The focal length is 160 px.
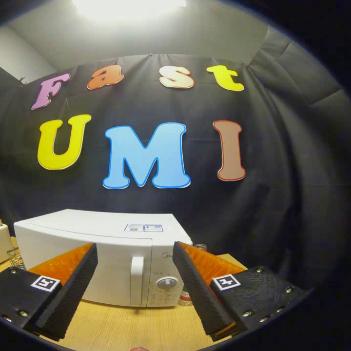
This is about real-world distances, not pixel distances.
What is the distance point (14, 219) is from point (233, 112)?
1303mm

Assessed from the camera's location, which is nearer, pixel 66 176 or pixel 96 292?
pixel 96 292

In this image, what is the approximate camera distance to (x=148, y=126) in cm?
64.3

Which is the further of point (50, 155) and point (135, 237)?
point (50, 155)

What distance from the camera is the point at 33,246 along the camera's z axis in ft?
0.659

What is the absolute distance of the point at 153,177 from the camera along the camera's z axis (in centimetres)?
61.2

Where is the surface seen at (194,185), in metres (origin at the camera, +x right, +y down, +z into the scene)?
(0.077, 0.046, 0.625)

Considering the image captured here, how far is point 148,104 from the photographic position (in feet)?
2.170

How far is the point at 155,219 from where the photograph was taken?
0.421m

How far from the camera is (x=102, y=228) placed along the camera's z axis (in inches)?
11.88

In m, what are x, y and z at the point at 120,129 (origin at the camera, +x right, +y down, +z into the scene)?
(-0.227, -0.227, 0.627)

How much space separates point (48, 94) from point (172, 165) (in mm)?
917

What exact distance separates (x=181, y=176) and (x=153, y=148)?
16.6 cm

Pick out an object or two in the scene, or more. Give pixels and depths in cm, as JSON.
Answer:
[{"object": "dial", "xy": [168, 283], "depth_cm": 23.3}]

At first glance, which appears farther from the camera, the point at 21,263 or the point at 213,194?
the point at 213,194

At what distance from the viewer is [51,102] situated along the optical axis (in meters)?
0.620

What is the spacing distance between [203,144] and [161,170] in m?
0.217

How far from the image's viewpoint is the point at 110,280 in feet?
0.727
